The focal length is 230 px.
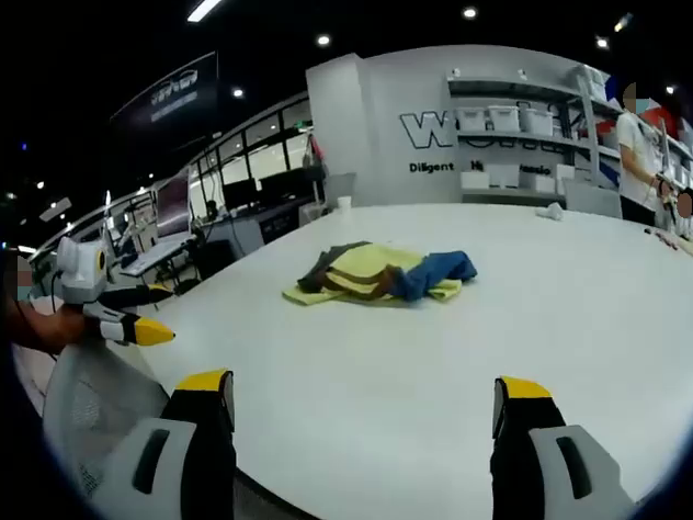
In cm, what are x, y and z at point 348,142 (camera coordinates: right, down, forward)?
(0.4, -140.8, 251.8)

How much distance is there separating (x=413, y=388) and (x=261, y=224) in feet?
7.50

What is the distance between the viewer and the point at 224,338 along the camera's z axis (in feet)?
1.09

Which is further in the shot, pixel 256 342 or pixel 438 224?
pixel 438 224

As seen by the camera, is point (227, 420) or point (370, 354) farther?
point (370, 354)

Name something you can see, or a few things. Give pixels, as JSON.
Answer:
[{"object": "strip light", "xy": [204, 8]}]

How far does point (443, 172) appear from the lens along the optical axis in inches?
95.52

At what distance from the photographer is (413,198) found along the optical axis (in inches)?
105.54

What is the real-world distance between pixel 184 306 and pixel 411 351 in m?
0.53

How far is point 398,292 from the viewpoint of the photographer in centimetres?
33.9

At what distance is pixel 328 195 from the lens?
271.1 centimetres

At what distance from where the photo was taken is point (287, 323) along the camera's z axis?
13.82 inches

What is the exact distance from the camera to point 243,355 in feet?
0.94

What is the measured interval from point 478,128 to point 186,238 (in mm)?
2289

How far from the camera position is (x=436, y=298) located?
340 millimetres

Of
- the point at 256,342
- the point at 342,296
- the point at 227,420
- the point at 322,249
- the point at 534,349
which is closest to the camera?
the point at 227,420

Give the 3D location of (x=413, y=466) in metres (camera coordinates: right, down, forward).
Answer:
(0.050, 0.161, 0.121)

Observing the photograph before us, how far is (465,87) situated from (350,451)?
8.863 ft
